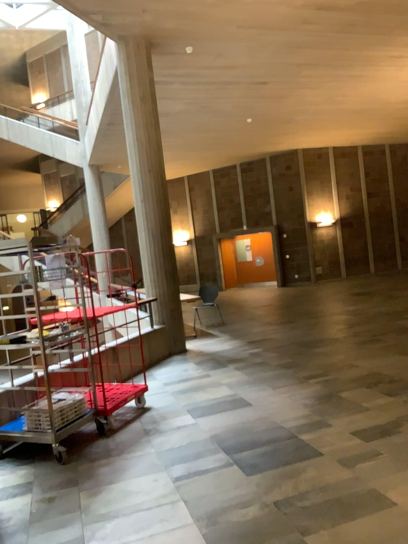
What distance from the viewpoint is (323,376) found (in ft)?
15.9

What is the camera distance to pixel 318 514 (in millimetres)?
2482

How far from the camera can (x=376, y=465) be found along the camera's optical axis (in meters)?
2.92

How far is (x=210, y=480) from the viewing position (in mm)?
2965

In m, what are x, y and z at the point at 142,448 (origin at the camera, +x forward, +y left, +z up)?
(3.60, 0.49, -1.41)

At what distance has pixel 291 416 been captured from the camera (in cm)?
390

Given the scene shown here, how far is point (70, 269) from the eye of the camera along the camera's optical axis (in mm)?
4137

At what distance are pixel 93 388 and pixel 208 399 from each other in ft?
3.74

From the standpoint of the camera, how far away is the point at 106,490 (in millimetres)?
3000

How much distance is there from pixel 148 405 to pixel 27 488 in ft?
5.23

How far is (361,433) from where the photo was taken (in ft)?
11.2

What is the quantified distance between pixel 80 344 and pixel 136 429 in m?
0.94

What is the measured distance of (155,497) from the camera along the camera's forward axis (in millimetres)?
2844

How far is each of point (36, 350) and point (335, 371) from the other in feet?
10.1

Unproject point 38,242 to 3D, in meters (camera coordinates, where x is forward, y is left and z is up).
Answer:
(4.16, 1.52, 0.26)

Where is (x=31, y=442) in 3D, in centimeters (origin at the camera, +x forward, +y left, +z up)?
(364, 138, -137)

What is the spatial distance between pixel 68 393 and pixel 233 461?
5.75 feet
